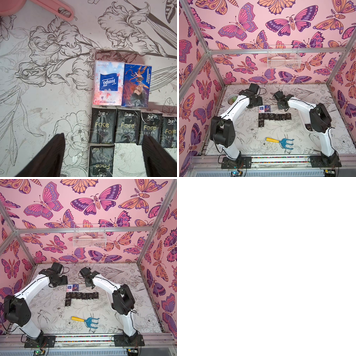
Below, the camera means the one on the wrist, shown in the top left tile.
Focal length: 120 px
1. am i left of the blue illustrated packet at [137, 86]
yes
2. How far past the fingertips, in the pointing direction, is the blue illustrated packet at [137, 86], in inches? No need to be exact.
about 5 inches
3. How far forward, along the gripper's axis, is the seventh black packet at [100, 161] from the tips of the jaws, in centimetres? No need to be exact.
about 7 centimetres
